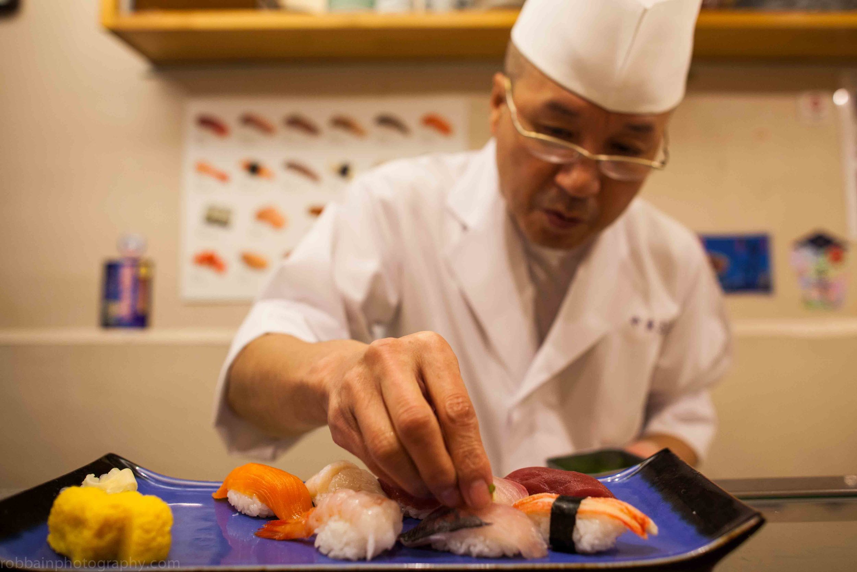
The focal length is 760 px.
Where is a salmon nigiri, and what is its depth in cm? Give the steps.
Pixel: (265, 491)
Edge pixels: (221, 485), (312, 502)
Span in the image = sqrt((312 - 221)^2 + (502 - 485)^2) = 93 px
True span: about 5.0 cm
Depth = focal length * true span / span in the image = 760 * 5.0 / 93 = 40.9 cm
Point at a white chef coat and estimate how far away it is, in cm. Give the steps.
Pixel: (485, 317)
Edge pixels: (279, 266), (725, 360)
Span in the image = sqrt((725 - 279)^2 + (360 - 266)^2) = 456 px
True span: about 47.3 cm
Depth = focal length * true span / span in the image = 760 * 47.3 / 456 = 78.8 cm
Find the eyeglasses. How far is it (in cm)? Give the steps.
Pixel: (575, 151)
Edge pixels: (511, 122), (661, 170)
Span in the image = sqrt((661 - 511)^2 + (170 - 122)^2) = 157 px
True span: about 13.2 cm
Depth = focal length * true span / span in the image = 760 * 13.2 / 157 = 63.9 cm
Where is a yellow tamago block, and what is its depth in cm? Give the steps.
Pixel: (109, 526)
Edge pixels: (48, 521), (169, 531)
Span in the image = sqrt((169 - 48)^2 + (531 - 521)^2) = 121 px
True span: about 5.4 cm
Depth = focal length * true span / span in the image = 760 * 5.4 / 121 = 33.9 cm
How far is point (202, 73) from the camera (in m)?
1.14
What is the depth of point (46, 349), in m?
1.11
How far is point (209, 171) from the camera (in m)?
1.13
